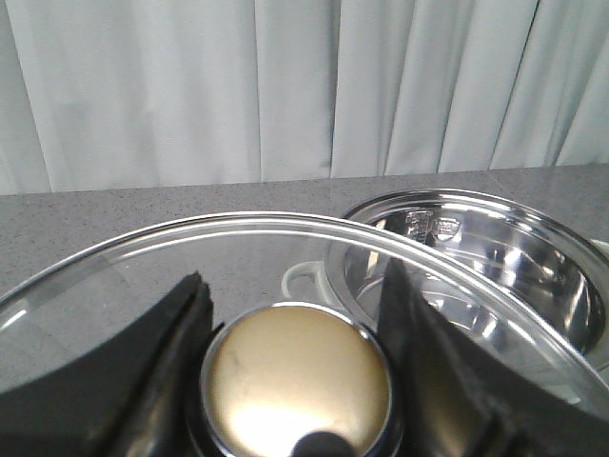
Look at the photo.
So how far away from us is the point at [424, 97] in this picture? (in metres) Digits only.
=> 0.733
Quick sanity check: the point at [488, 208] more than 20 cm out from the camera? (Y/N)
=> Y
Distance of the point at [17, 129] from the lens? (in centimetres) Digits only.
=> 65.6
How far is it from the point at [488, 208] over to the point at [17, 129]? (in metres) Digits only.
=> 0.623
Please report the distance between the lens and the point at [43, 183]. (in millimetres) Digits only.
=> 712
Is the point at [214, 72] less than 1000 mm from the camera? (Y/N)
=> Y
